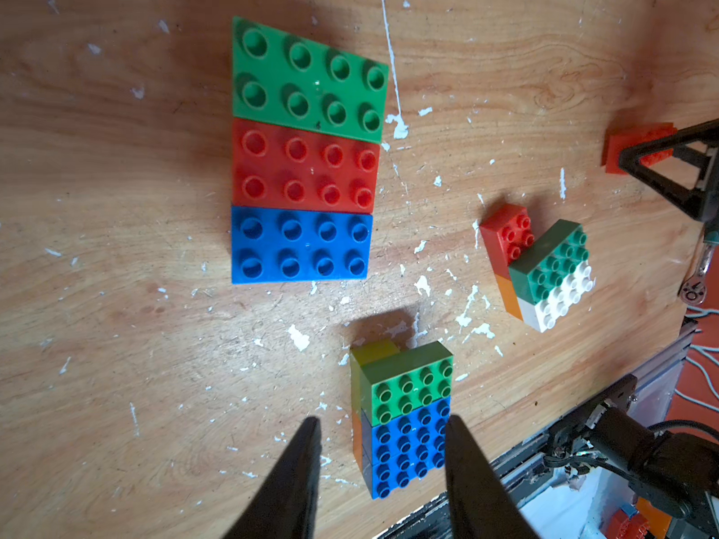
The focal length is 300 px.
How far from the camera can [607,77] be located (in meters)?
0.24

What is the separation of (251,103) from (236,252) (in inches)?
2.20

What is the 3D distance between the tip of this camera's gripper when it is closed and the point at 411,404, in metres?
0.11

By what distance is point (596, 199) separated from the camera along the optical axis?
284 mm

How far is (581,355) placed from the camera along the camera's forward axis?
0.36m

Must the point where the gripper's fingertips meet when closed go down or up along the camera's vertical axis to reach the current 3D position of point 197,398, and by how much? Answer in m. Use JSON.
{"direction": "down", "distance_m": 0.023}

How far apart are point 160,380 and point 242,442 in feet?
0.22

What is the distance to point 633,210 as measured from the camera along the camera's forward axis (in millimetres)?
316

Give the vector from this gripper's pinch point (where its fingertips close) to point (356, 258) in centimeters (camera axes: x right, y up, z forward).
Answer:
(-0.9, 5.3, 5.4)

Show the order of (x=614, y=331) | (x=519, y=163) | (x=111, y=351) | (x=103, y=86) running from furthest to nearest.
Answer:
(x=614, y=331) → (x=519, y=163) → (x=111, y=351) → (x=103, y=86)

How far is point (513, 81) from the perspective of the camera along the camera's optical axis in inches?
8.07

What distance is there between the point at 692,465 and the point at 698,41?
439 millimetres

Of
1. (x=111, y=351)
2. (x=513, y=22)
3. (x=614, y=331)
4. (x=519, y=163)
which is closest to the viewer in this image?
(x=111, y=351)

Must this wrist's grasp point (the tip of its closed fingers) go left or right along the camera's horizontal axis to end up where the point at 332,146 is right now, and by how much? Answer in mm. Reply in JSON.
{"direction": "left", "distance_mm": 19}

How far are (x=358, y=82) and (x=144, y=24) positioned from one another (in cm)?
9.0

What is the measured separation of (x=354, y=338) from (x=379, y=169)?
110 millimetres

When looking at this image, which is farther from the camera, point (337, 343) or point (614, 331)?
point (614, 331)

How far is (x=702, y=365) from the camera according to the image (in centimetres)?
53.0

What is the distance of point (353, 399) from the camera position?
22.7cm

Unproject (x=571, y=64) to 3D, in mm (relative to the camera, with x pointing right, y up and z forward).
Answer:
(167, 151, 221)

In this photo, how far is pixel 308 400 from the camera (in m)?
0.22

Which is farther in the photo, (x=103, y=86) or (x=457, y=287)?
(x=457, y=287)

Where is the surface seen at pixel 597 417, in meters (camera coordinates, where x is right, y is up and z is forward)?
(0.337, -0.195, 0.406)

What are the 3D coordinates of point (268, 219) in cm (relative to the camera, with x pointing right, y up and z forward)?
(-3.8, 2.0, 13.3)

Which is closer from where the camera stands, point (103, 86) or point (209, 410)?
point (103, 86)

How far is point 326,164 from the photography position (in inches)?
5.22

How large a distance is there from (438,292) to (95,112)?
0.711ft
